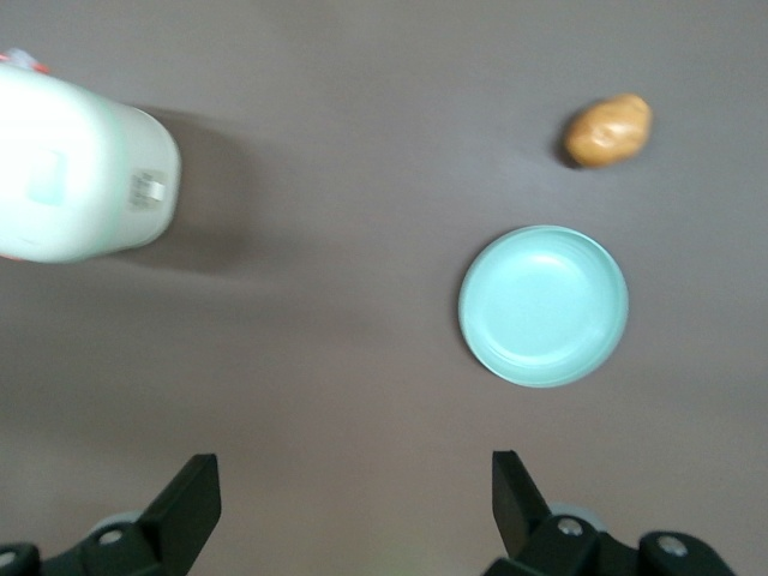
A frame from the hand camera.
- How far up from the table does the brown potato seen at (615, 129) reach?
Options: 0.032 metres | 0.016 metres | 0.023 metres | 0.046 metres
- 0.046 metres
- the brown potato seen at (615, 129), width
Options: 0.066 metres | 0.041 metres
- 0.066 metres
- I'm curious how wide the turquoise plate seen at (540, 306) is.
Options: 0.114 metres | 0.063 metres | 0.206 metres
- 0.206 metres
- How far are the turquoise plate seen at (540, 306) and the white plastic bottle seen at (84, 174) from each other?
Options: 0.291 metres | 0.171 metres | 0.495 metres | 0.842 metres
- 0.495 metres
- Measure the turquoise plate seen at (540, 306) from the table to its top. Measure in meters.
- 0.018 metres.
